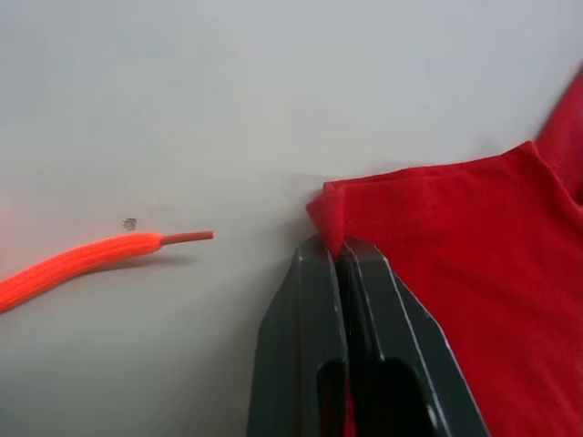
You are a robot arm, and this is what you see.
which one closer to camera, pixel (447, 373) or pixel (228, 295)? pixel (447, 373)
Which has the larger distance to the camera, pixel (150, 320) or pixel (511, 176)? pixel (511, 176)
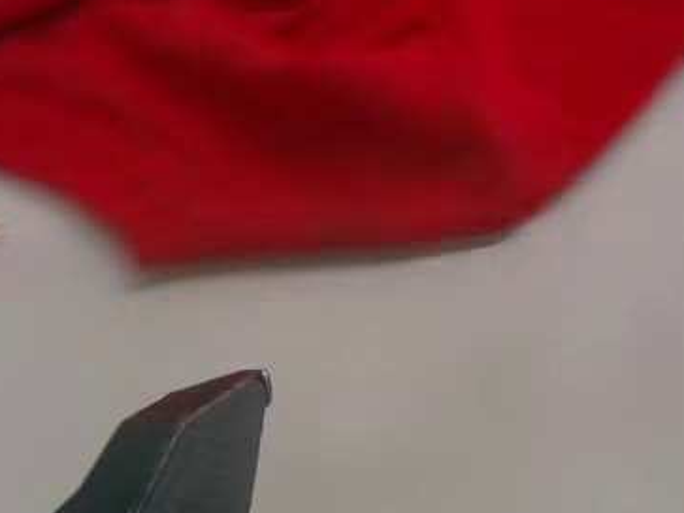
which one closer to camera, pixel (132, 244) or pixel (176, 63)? pixel (132, 244)
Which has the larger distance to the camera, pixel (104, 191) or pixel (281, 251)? pixel (104, 191)
